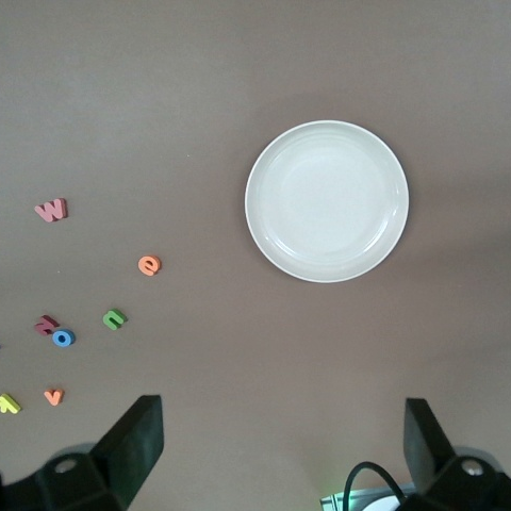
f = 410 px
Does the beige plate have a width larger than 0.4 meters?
no
